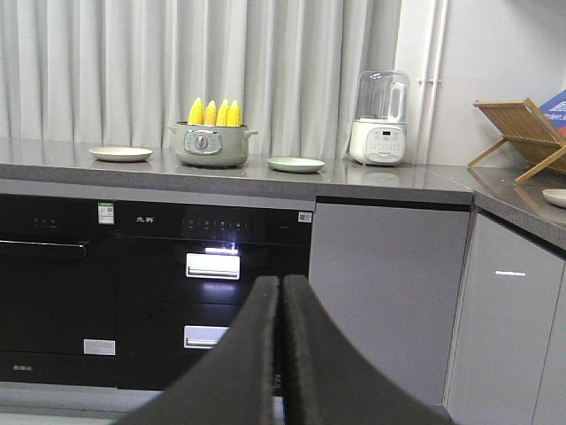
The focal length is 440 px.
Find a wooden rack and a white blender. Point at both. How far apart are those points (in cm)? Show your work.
Wooden rack: at (522, 129), depth ~ 159.3 cm
White blender: at (380, 119), depth ~ 170.4 cm
Gap across the image ~ 48.5 cm
Depth gap = 170.4 - 159.3 = 11.1 cm
Straight-line distance = sqrt(gap across the image**2 + depth gap**2) = sqrt(48.5**2 + 11.1**2) = 49.8 cm
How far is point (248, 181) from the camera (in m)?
1.27
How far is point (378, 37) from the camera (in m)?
1.82
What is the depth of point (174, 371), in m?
1.43
